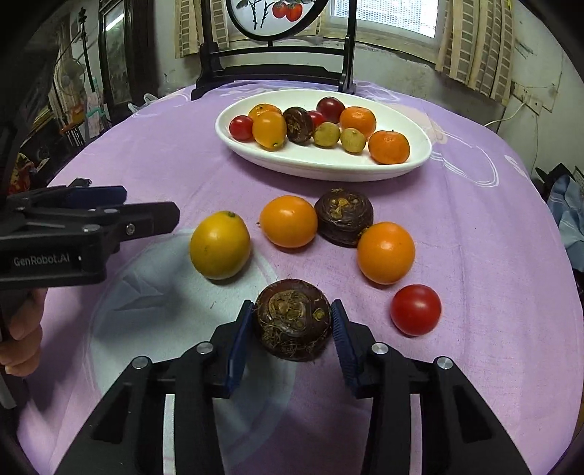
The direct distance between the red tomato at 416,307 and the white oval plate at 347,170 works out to 10.5 cm.
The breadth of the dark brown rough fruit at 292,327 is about 3.8 cm.
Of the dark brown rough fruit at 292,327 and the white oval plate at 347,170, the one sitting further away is the white oval plate.
